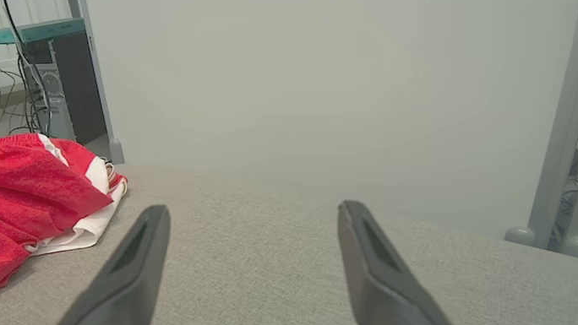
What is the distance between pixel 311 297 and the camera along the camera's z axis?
31.5cm

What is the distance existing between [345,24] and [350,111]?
14.2cm

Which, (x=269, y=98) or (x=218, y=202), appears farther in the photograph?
(x=269, y=98)

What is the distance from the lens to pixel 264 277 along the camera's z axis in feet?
1.102

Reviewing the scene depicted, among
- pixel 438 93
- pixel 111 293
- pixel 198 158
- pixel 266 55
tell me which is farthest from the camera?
pixel 198 158

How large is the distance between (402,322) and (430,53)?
60.0 cm

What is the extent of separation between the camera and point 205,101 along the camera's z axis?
0.857 m

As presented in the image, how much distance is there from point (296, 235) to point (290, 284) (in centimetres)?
7.7

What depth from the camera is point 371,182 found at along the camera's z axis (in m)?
0.743

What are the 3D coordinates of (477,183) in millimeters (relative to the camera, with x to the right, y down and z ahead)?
(281, 31, 659)

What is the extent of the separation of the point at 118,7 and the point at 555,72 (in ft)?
2.656

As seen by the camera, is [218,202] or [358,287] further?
[218,202]

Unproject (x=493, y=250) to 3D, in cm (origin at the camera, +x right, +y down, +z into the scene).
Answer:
(18.1, 7.8, 39.3)

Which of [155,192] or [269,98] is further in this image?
[269,98]

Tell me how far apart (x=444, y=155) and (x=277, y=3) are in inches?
14.30

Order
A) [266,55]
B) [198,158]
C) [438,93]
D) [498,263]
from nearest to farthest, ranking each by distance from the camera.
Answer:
[498,263] → [438,93] → [266,55] → [198,158]

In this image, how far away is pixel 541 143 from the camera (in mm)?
597

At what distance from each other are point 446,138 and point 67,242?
533 mm

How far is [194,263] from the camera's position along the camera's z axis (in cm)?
35.4

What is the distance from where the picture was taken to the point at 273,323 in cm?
29.0

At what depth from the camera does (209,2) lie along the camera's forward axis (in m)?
0.759

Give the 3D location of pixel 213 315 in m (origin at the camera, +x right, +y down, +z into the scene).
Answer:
(-0.054, 0.108, 0.297)

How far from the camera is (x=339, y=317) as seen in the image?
0.295 m
